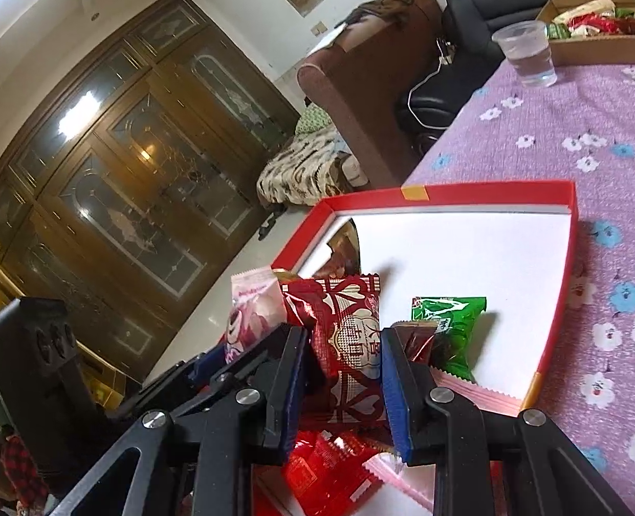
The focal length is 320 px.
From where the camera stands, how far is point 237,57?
271.4 centimetres

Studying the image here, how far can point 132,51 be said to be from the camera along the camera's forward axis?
2190mm

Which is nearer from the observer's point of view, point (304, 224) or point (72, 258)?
point (304, 224)

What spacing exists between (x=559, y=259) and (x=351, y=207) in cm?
21.8

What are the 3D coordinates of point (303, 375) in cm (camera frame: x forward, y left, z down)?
(10.3, 0.5, 4.0)

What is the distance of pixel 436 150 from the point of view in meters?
0.317

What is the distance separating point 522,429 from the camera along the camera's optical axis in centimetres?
5.7

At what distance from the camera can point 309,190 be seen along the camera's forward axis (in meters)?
2.010

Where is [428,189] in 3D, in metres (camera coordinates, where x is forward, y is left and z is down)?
(0.241, -0.090, -0.056)

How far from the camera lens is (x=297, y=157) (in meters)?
2.245

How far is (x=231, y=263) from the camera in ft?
9.844

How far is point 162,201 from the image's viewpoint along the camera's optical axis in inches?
105.10

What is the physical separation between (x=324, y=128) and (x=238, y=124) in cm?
106.3

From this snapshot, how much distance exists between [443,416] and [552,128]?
29.2 centimetres

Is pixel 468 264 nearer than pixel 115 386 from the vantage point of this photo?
Yes

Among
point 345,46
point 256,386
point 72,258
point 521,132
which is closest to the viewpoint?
point 256,386

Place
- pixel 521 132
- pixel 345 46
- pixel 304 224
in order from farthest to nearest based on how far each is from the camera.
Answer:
1. pixel 345 46
2. pixel 304 224
3. pixel 521 132

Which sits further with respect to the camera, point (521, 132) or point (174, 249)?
point (174, 249)

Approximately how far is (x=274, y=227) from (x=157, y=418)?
2777 millimetres

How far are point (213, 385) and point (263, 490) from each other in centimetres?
10.9

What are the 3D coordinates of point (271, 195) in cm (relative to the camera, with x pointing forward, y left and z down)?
(255.8, 37.9, -51.6)

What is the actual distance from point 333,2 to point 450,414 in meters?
2.477

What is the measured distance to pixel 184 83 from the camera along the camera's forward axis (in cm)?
253.0
